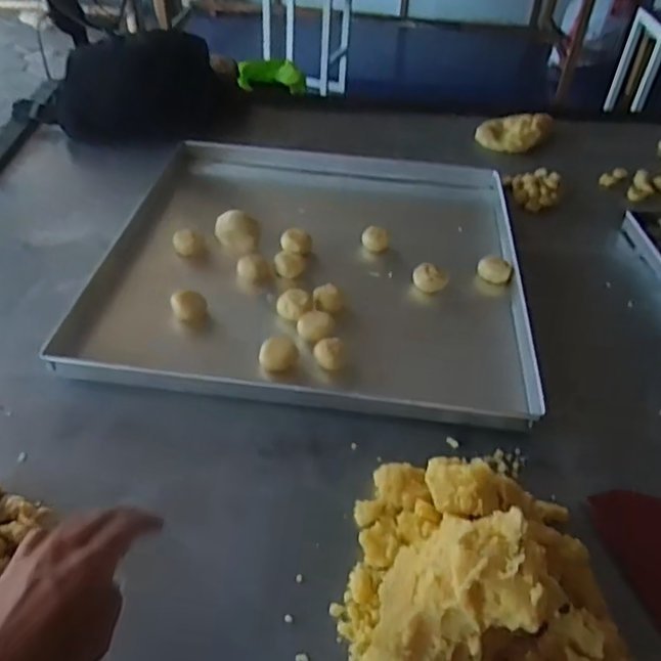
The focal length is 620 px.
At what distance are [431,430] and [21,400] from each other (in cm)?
41.6

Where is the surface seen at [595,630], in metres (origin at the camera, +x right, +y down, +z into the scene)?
(0.191, 0.217, 0.444)

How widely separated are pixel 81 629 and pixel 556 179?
2.897ft

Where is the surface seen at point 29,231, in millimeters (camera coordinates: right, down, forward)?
(-399, -131, 815)

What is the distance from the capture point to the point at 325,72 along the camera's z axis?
8.377 feet

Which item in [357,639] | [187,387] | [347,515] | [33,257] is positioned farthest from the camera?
[33,257]

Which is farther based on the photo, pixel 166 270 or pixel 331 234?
pixel 331 234

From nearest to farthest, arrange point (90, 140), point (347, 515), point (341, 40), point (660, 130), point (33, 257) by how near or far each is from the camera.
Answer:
1. point (347, 515)
2. point (33, 257)
3. point (90, 140)
4. point (660, 130)
5. point (341, 40)

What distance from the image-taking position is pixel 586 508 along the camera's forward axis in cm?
56.6

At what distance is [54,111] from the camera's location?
1042 mm

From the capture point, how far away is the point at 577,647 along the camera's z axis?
1.470ft

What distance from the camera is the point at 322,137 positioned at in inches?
42.52

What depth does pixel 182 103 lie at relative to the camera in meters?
1.04

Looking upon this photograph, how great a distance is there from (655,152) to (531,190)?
0.960 feet

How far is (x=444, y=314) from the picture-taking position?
78.7 cm

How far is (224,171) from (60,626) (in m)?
0.73

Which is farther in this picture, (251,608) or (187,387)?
(187,387)

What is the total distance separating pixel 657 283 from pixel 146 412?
2.104ft

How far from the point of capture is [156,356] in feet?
2.26

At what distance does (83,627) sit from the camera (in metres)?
0.36

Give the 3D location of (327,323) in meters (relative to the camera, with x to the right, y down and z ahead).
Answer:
(-0.003, -0.007, 0.692)

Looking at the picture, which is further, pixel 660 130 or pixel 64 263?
pixel 660 130

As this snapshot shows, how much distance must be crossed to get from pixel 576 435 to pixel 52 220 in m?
0.71
